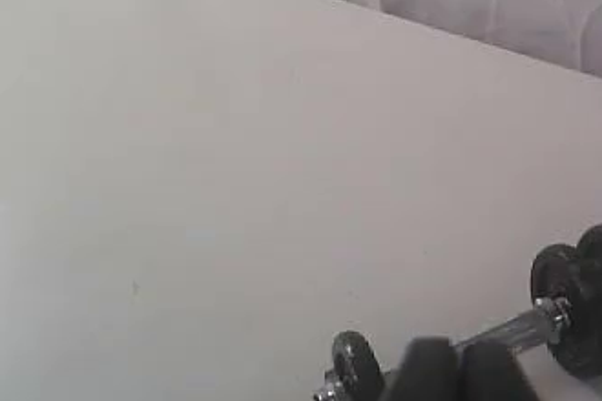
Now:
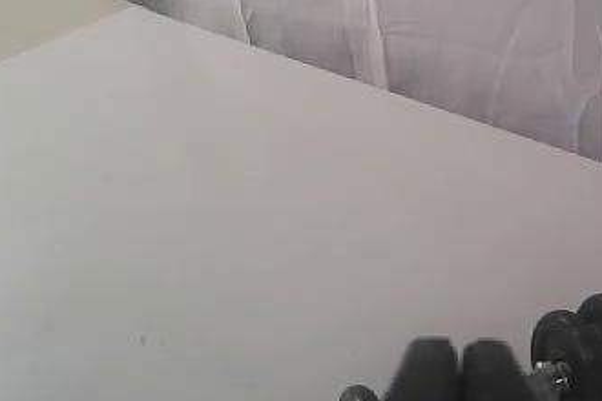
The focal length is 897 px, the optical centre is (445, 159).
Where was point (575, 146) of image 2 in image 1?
[578, 62]
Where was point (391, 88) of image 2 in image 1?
[385, 9]
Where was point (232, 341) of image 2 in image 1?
[225, 285]
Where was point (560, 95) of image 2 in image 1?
[561, 11]
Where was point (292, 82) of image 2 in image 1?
[283, 8]
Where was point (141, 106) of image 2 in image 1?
[127, 40]
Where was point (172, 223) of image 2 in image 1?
[162, 163]
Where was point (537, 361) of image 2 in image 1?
[536, 297]
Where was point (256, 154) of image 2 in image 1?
[246, 86]
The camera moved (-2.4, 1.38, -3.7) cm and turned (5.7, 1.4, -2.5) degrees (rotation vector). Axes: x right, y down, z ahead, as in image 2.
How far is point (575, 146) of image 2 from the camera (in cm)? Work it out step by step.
Same point in image 1: (578, 62)
Lens distortion: small
Corrected for the turn = (578, 62) rotated by (-5.7, -1.4, 2.5) degrees = (557, 157)
Shift in x = 557 − 575 = -18 px
Pixels from centre = 557 − 445 = 112 px
Depth = (focal length × move right − pixels from centre × move ahead) / shift = (897 × (-2.4) − 112 × (-3.7)) / (-18) = (-2152.8 − (-414.4)) / (-18) = -1738.4 / (-18) = 96.6 cm
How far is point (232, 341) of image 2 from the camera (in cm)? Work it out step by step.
Same point in image 1: (225, 285)
Lens distortion: small
Corrected for the turn = (225, 285) rotated by (-5.7, -1.4, 2.5) degrees = (190, 368)
Shift in x = 190 − 232 = -42 px
Pixels from centre = 190 − 445 = -255 px
Depth = (focal length × move right − pixels from centre × move ahead) / shift = (897 × (-2.4) − (-255) × (-3.7)) / (-42) = (-2152.8 − 943.5) / (-42) = -3096.3 / (-42) = 73.7 cm
